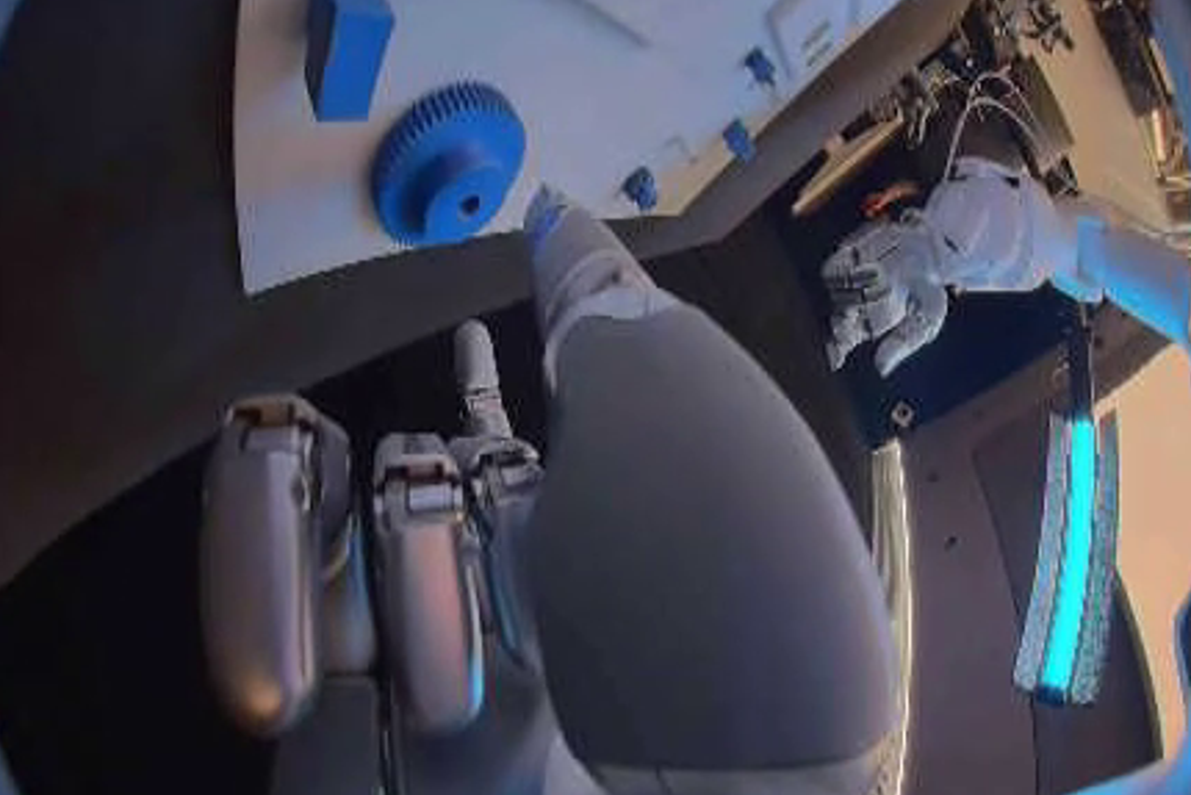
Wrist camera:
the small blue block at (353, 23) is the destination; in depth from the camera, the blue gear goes closer
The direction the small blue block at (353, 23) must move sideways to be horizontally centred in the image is right.
